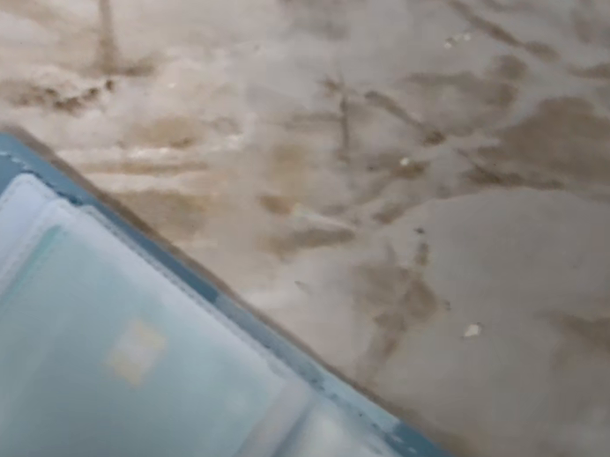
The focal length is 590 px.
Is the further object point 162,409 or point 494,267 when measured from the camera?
point 494,267

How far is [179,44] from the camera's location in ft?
0.43

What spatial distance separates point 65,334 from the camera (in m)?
0.11

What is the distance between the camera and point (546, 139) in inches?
6.11

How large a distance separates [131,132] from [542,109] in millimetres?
88

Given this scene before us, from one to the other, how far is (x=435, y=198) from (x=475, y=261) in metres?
0.01

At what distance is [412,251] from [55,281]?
7.6cm

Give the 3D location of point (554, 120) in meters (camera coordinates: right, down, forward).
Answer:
(0.049, -0.021, 0.156)

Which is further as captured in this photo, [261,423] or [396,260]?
[396,260]

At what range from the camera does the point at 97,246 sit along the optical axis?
0.373ft

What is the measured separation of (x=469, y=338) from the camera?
0.475 feet

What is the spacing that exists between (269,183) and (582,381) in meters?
0.08

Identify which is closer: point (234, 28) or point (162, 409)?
point (162, 409)

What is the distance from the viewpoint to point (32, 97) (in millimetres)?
118

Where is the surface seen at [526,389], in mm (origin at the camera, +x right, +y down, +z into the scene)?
(43, 32, 148)

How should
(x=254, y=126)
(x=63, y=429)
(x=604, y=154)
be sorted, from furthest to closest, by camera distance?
(x=604, y=154) → (x=254, y=126) → (x=63, y=429)

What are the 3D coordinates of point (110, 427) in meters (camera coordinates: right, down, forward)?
(-0.037, 0.036, 0.110)

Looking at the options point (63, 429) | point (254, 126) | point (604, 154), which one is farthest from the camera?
point (604, 154)

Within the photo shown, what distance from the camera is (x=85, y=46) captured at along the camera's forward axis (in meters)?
0.12

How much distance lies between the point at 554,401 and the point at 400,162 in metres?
0.06

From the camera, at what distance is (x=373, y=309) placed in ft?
0.45

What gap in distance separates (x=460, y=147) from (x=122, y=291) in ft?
0.26

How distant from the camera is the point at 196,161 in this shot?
5.07 inches
